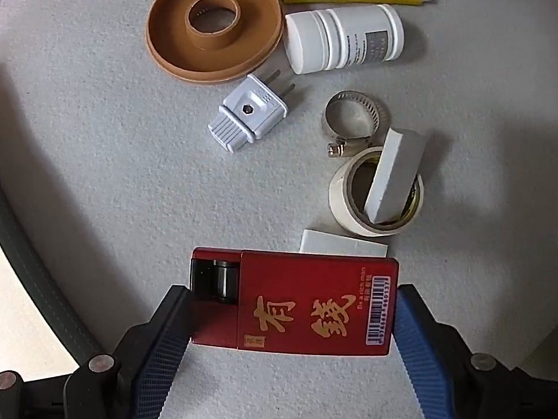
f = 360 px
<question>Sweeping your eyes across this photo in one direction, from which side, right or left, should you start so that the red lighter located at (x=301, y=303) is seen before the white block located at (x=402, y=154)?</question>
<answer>left</answer>
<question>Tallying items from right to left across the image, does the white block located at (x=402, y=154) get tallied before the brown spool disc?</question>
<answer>yes</answer>
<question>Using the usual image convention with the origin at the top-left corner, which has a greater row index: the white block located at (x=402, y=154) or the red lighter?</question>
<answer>the red lighter</answer>
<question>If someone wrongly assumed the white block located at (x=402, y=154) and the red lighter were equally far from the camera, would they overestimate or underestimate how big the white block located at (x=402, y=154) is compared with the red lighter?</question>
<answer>underestimate</answer>
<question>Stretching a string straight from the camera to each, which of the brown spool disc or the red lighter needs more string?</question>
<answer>the brown spool disc</answer>
